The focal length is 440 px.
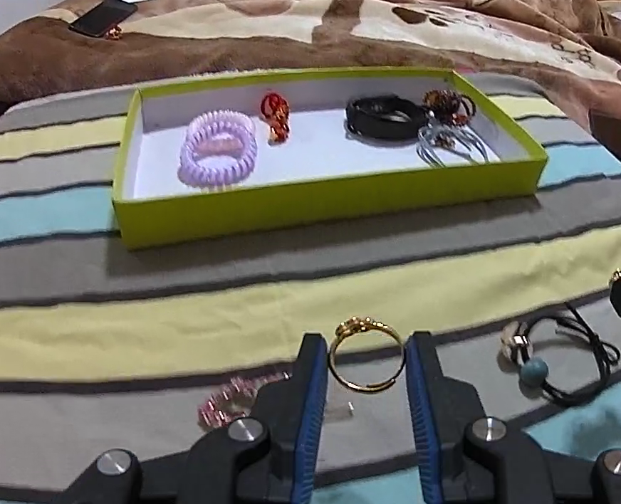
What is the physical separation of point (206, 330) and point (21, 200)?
0.604 feet

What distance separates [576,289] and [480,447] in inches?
7.68

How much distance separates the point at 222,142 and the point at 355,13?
0.656 metres

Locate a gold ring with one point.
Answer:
(367, 357)

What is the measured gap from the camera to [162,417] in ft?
0.544

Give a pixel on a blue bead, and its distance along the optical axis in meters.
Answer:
(534, 373), 0.175 meters

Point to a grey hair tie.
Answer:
(453, 150)

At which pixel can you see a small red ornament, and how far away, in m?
(275,114), 0.318 m

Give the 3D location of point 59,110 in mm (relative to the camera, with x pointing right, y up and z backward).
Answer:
(-244, 129, -354)

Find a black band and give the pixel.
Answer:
(382, 118)

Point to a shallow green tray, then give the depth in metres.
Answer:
(328, 200), 0.241 metres

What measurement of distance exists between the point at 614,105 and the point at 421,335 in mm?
748

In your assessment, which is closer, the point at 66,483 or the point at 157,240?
the point at 66,483

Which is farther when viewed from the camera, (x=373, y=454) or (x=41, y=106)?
(x=41, y=106)

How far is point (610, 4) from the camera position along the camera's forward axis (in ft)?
4.390

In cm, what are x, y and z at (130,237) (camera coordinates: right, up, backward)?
(-9.9, 0.7, -22.7)

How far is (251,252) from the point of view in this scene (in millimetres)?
235

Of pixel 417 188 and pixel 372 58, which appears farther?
pixel 372 58

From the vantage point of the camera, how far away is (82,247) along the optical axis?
0.764ft

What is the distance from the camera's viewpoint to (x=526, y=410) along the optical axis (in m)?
0.169

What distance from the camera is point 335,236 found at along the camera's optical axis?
24.6cm

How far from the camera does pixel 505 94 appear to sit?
41.2cm

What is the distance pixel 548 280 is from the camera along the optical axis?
0.730 ft
